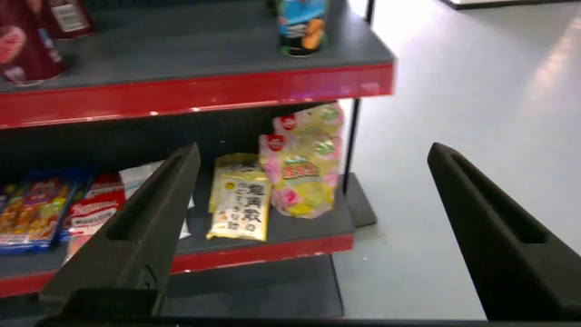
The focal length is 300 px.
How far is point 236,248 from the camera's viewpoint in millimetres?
666

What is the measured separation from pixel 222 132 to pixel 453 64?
2205 millimetres

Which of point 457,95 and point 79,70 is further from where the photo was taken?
point 457,95

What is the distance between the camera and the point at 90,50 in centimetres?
42.7

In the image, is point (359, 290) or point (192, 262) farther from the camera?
point (359, 290)

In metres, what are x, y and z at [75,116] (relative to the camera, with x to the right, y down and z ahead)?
(-0.260, -0.058, 0.358)

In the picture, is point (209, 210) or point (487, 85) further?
point (487, 85)

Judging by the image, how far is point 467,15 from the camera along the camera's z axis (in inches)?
117.02

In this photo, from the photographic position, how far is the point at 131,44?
0.441 meters

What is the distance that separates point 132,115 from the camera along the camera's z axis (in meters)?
0.364

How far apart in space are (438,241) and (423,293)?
0.262 meters

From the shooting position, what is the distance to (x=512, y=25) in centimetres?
283.3

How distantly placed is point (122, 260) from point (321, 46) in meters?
0.378

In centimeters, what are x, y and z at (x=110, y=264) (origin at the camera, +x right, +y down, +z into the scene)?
(-4.2, 2.3, 7.0)

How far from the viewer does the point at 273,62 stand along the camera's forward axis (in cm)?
37.9

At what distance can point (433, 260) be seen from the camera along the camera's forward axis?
1.230 m

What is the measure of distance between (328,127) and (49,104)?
503 mm

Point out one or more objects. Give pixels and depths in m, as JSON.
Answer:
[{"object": "multicoloured can", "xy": [302, 25], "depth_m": 0.359}]
